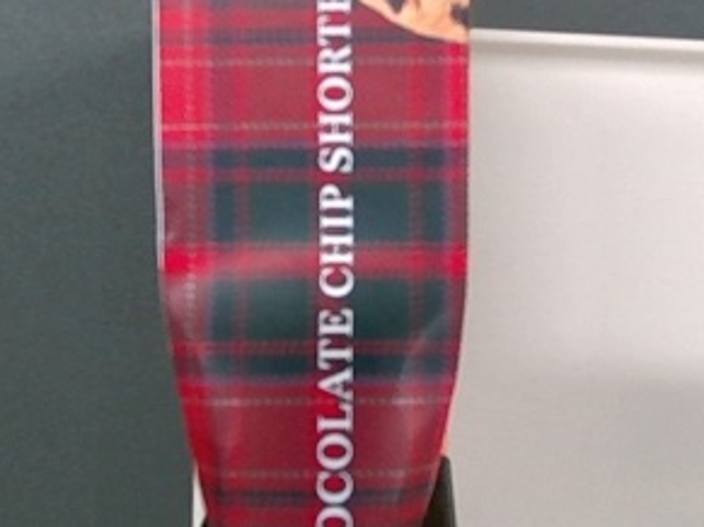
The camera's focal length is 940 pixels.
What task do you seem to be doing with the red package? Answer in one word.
Grasping
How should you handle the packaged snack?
I should hold it gently so that what's inside doesn't get crushed.
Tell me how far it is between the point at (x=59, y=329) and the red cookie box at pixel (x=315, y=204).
177mm
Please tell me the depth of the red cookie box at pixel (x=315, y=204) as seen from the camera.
113mm
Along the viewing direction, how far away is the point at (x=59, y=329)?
270mm
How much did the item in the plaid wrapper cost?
I can't tell its price from this photo.
